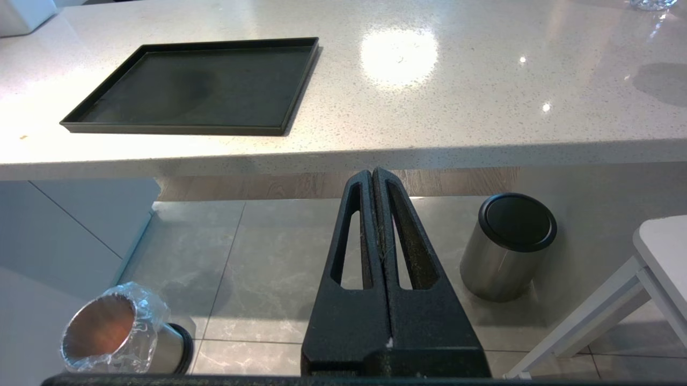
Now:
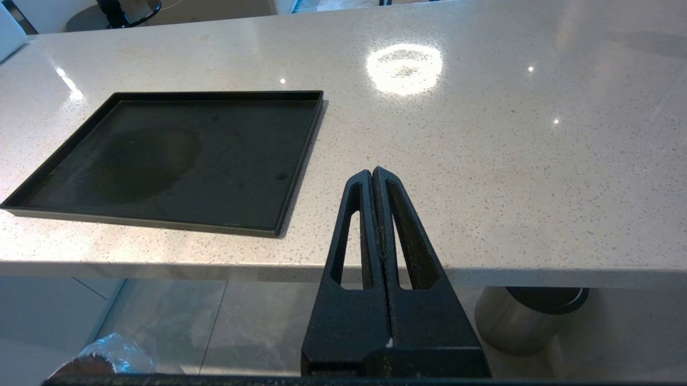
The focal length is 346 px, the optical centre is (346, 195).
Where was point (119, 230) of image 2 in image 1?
[156, 137]
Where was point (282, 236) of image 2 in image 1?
[286, 134]
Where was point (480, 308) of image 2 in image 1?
[467, 259]
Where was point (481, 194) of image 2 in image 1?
[442, 103]
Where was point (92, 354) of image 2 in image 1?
[114, 294]
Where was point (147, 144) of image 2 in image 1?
[173, 81]
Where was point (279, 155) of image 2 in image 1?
[283, 83]
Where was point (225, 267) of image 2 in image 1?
[242, 156]
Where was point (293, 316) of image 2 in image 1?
[294, 272]
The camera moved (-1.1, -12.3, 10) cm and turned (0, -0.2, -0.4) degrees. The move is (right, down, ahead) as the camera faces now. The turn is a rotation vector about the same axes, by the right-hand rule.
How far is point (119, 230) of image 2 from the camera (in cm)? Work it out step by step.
Match in image 1: (156, 137)
Lens distortion: small
Corrected for the turn = (156, 137) rotated by (0, 0.2, 0.4) degrees = (158, 136)
Disparity in y = 136 - 230 = -94 px
Pixels from centre = 136 - 195 = -59 px
Depth = (focal length * move down - pixels from centre * move ahead) / disparity = (346 * (-12.3) - (-59) * 10) / (-94) = (-4255.8 - (-590)) / (-94) = -3665.8 / (-94) = 39.0 cm
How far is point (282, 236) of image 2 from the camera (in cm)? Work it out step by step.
Match in image 1: (286, 134)
Lens distortion: small
Corrected for the turn = (286, 134) rotated by (0, 0.2, 0.4) degrees = (288, 134)
Disparity in y = 134 - 236 = -102 px
Pixels from centre = 134 - 195 = -61 px
Depth = (focal length * move down - pixels from centre * move ahead) / disparity = (346 * (-12.3) - (-61) * 10) / (-102) = (-4255.8 - (-610)) / (-102) = -3645.8 / (-102) = 35.7 cm
